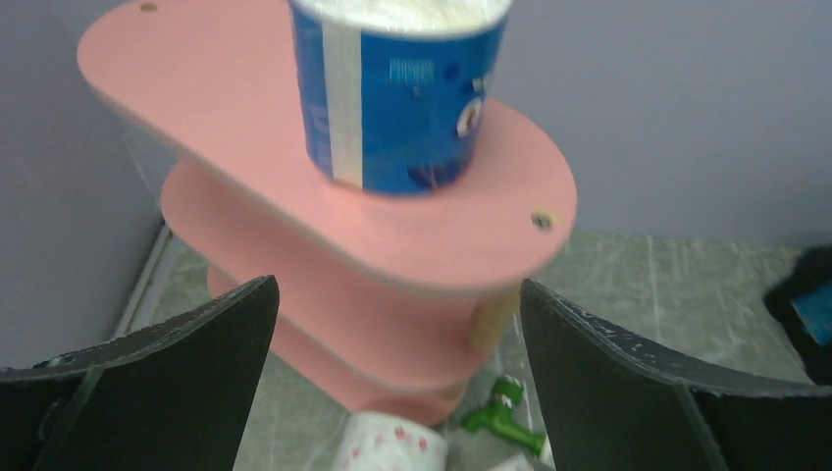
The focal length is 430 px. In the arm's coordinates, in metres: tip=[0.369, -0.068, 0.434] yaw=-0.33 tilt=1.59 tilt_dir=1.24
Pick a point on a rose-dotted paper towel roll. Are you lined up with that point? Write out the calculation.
Rose-dotted paper towel roll: at (389, 444)
Going straight down, the gripper lands at: (383, 360)
Gap right in the image ≈ 0.024 m
Gap up in the image ≈ 0.027 m, after correcting for the viewing angle (in raw pixels, the point is below the landing spot)
Image right, in the arm's axes = (cos(yaw), sin(yaw)) = (cos(-0.33), sin(-0.33)) = (0.946, -0.324)
Image up, in the arm's axes = (-sin(yaw), cos(yaw)) = (0.324, 0.946)
Move = gap right × image right + gap up × image up = 0.024 × (0.946, -0.324) + 0.027 × (0.324, 0.946) = (0.031, 0.018) m
New position = tip + move = (0.369, -0.068) + (0.031, 0.018) = (0.400, -0.050) m
Length of the move = √(0.031² + 0.018²) = 0.036 m
Lined up (within 0.02 m)? 0.036 ≥ 0.02, so no
